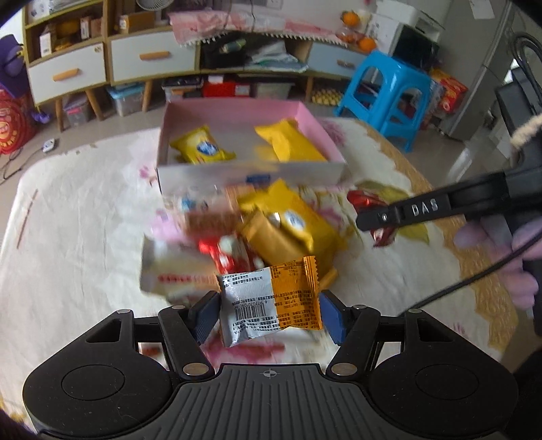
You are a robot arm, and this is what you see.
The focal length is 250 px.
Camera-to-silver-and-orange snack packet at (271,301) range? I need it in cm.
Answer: 14.0
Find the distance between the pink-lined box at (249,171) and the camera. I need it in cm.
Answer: 30.1
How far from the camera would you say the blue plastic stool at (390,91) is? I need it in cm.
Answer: 92.3
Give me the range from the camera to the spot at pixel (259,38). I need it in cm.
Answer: 91.2
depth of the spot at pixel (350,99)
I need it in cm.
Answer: 114.8
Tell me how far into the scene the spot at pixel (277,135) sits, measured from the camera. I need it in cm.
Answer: 35.5
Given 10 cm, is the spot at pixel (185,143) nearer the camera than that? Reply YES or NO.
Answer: NO.
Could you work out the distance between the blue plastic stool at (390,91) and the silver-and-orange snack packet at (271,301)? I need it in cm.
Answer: 117.1
